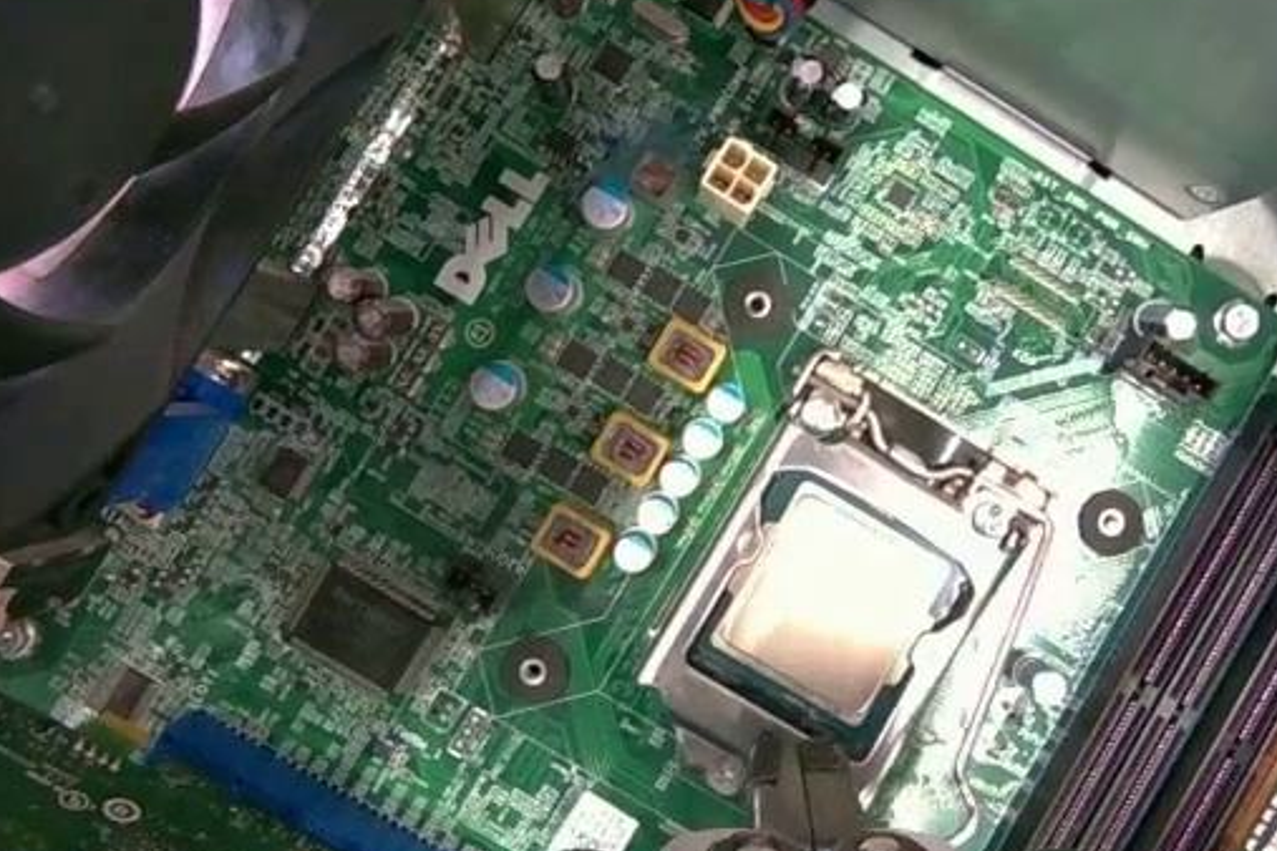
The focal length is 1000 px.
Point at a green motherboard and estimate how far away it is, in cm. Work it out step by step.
Position in the image: (396, 489)
Endpoints: (436, 846), (930, 96)
Size in pixels = √((930 - 436)² + (846 - 96)²) = 898 px
Real size ≈ 16.0 cm
Depth = focal length × real size / size in pixels = 1000 × 16.0 / 898 = 17.8 cm
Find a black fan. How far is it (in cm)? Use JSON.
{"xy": [175, 18], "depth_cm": 8.8}
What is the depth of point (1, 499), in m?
0.104
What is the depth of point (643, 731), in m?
0.176
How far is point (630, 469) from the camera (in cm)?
17.0
